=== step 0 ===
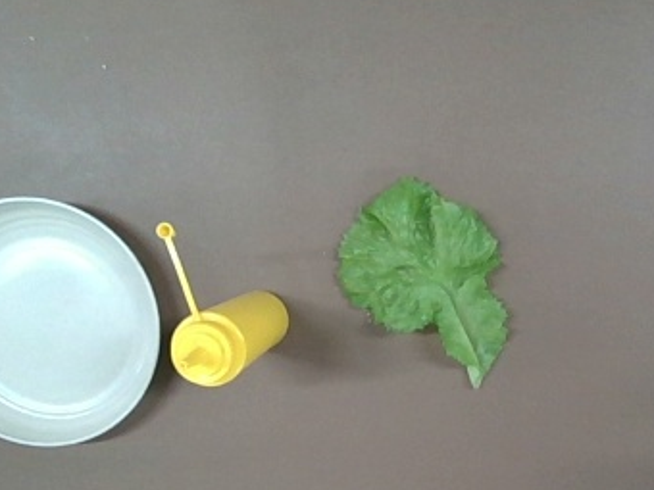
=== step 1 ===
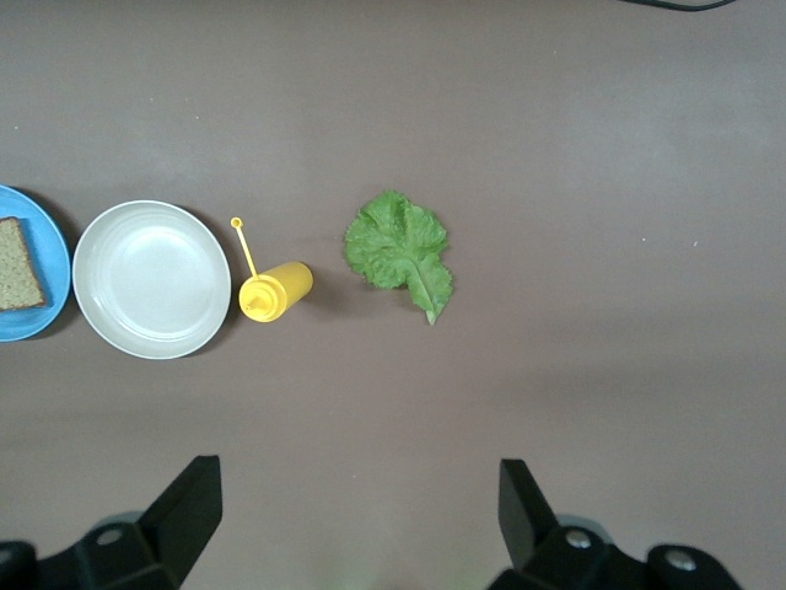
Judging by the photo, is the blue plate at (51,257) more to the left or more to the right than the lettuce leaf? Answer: left
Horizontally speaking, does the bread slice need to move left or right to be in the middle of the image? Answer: right
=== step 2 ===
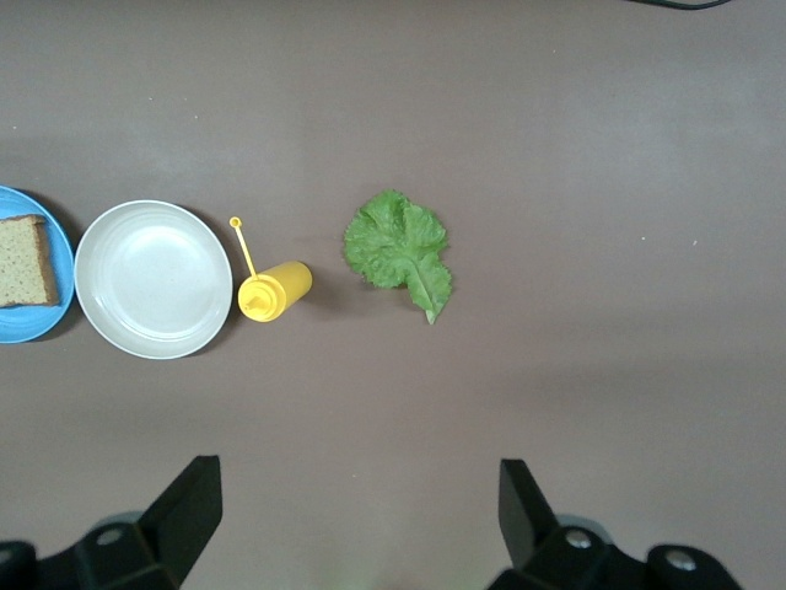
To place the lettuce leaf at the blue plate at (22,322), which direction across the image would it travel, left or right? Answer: left
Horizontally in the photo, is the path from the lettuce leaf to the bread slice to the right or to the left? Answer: left
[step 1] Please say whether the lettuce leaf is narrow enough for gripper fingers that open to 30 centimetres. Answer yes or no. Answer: yes
